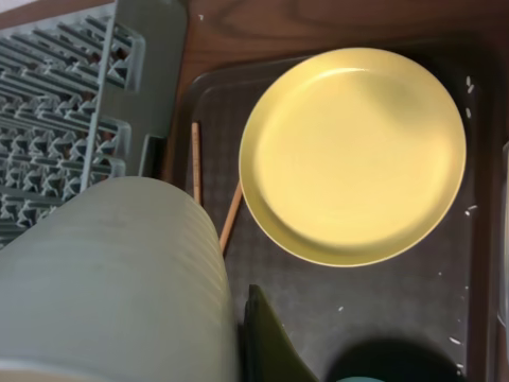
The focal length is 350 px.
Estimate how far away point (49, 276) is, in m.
0.064
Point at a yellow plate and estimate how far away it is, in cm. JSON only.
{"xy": [353, 152], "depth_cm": 29.8}
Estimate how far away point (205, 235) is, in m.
0.104
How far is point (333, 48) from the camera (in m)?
0.321
